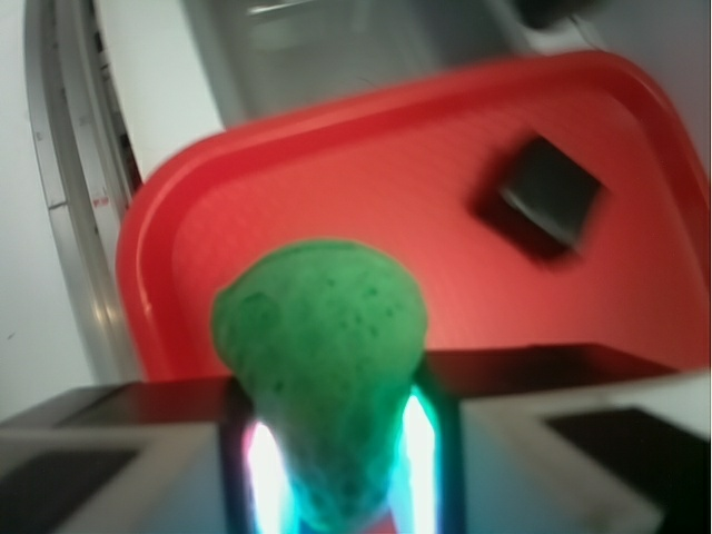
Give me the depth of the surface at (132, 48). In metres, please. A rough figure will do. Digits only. 0.17
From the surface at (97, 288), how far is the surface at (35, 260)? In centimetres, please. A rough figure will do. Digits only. 5
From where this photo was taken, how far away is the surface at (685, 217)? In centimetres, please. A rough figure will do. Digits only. 18
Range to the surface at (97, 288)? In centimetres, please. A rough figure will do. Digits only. 15
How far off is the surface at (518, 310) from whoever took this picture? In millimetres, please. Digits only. 167
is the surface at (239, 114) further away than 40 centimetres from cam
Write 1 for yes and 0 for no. 0
